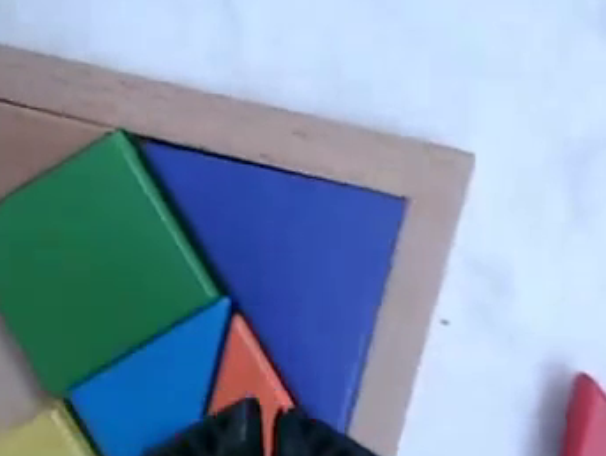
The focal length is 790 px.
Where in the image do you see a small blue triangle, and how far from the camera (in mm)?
[156, 386], 140 mm

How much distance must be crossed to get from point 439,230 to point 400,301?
0.014 metres

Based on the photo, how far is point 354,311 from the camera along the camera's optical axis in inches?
5.48

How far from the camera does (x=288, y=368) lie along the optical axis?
13.9 cm

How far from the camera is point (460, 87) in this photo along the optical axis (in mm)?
149

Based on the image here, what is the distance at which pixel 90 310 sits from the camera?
141 mm

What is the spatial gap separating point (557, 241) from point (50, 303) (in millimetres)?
93

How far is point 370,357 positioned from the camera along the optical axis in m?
0.139

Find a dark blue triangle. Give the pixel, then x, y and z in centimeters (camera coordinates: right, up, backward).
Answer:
[288, 273], at (-0.2, -0.8, -14.0)

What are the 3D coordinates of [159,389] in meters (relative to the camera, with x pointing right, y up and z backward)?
(-0.026, -0.029, -0.140)

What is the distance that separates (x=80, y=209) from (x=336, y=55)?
0.054 metres

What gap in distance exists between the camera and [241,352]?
0.140 m

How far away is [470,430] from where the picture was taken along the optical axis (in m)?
0.147

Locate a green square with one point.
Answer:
(85, 260)

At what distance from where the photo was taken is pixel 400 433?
139 millimetres

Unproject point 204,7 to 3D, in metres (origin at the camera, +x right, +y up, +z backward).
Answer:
(-0.018, 0.040, -0.151)
